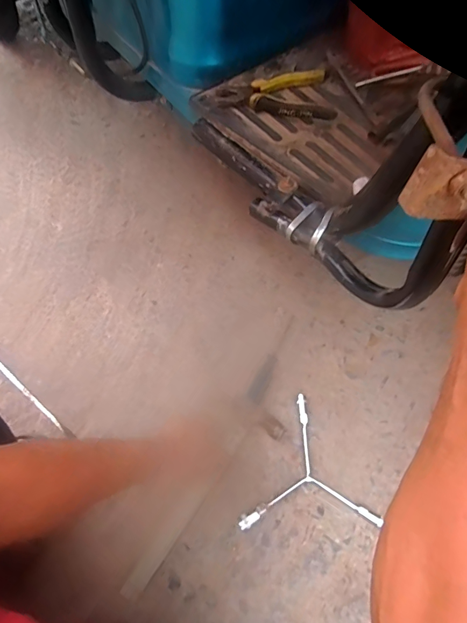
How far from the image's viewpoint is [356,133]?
1.971 feet

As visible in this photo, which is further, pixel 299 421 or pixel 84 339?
pixel 84 339

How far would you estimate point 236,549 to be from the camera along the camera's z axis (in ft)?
1.928

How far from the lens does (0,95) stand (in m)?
1.068

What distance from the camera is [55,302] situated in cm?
78.2

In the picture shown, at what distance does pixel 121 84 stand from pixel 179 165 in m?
0.242

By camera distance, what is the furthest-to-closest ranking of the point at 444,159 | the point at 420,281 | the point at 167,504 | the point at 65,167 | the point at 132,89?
the point at 65,167
the point at 132,89
the point at 167,504
the point at 420,281
the point at 444,159

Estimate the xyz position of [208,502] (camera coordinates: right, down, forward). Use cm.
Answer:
(-3.9, 29.9, 60.5)

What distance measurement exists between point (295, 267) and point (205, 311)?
21.6 cm

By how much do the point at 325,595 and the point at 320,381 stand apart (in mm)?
324

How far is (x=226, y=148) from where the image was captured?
0.593 m

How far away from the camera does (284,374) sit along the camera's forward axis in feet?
2.329

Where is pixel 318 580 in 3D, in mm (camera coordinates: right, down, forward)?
(127, 400, 574)

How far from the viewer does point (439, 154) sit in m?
0.235

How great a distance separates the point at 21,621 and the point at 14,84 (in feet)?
4.163

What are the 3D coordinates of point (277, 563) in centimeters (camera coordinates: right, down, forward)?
(6.7, 37.9, 58.0)

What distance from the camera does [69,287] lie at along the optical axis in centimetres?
80.1

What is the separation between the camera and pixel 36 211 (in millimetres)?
886

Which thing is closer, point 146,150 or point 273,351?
point 273,351

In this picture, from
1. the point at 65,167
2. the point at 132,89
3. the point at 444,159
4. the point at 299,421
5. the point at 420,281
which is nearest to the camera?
the point at 444,159

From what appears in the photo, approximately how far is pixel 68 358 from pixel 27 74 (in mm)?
898

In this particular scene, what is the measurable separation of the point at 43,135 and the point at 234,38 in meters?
0.634

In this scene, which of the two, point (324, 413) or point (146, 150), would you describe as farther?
point (146, 150)
